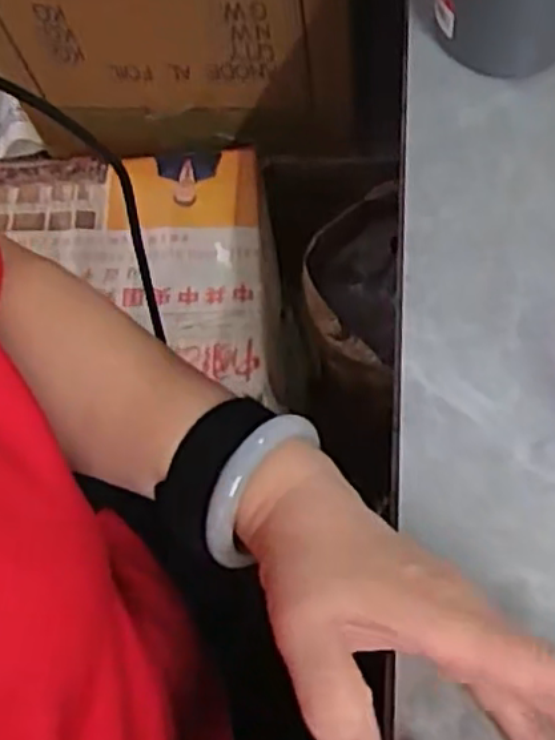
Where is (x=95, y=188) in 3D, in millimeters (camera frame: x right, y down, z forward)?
(-168, -170, 783)

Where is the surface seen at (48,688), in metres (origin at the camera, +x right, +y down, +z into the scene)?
(-0.072, 0.100, 0.277)

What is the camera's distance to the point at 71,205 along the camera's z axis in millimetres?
784

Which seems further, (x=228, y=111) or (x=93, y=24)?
(x=228, y=111)

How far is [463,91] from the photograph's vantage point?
0.450 meters

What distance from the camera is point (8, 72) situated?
0.776 metres

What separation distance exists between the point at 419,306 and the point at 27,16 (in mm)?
486

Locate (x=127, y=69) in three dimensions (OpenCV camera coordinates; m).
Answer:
(-0.134, -0.269, 0.746)

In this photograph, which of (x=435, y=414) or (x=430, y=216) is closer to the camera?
(x=435, y=414)

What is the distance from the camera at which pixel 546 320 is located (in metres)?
0.387

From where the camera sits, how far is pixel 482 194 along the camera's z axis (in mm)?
426

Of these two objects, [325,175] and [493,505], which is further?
[325,175]

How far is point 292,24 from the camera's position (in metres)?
0.680

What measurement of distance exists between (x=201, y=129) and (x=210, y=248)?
0.452ft

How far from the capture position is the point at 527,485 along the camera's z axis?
363mm

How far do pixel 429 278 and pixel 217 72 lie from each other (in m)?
0.420

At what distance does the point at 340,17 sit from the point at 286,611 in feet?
1.739

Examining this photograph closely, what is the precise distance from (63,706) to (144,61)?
0.595m

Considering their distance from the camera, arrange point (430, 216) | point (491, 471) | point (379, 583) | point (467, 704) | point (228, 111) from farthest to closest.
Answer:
point (228, 111) > point (430, 216) > point (491, 471) > point (467, 704) > point (379, 583)

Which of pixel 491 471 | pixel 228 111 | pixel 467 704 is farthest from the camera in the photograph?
pixel 228 111

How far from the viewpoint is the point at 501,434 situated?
1.219 feet

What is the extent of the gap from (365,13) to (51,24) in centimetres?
26.6

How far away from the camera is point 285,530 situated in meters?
0.315
